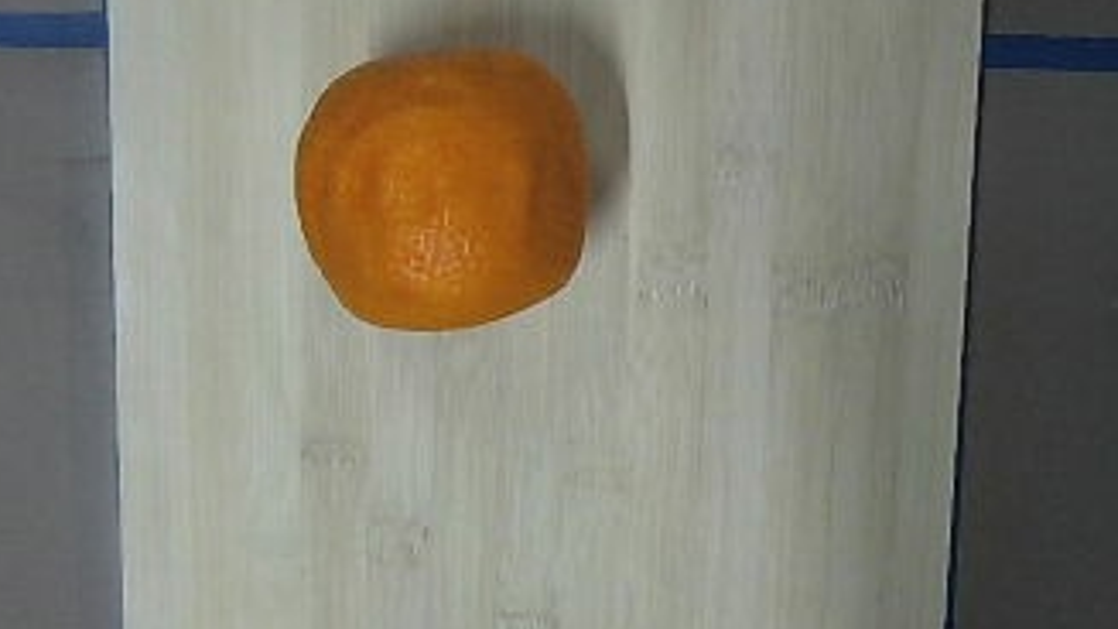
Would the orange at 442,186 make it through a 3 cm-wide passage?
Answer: no
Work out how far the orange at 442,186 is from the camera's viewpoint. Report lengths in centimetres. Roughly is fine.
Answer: 38 cm
